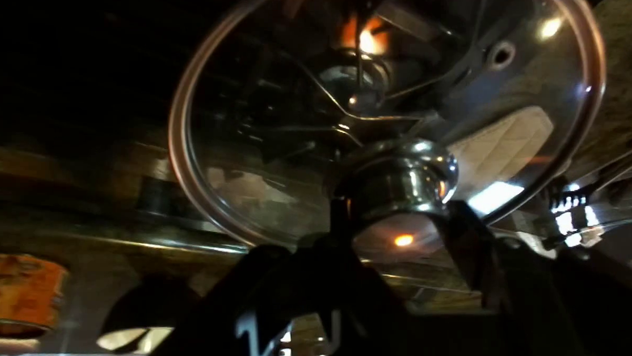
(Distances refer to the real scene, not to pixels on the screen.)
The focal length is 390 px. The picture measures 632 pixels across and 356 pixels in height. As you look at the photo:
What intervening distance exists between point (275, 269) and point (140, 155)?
0.423 m

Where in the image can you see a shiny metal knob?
(401, 177)

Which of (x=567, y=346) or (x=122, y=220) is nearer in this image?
(x=567, y=346)

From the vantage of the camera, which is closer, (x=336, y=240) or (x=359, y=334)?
(x=359, y=334)

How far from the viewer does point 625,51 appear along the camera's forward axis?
441mm

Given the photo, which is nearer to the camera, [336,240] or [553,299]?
[553,299]

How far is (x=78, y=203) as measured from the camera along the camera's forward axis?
1.408 ft

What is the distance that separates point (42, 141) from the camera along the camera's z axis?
44.3cm

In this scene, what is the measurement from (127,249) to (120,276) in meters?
0.055

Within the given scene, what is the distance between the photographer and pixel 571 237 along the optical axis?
892 millimetres

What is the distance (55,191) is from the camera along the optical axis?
1.422 feet

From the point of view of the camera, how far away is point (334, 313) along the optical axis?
10.5 centimetres

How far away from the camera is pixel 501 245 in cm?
12.3

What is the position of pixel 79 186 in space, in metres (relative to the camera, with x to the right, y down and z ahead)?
(-0.268, 0.010, 0.445)

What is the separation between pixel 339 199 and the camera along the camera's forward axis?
0.161 meters

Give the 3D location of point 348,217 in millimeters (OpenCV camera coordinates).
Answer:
(12, 15, 145)

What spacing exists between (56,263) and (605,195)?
894 millimetres

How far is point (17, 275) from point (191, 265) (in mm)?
160
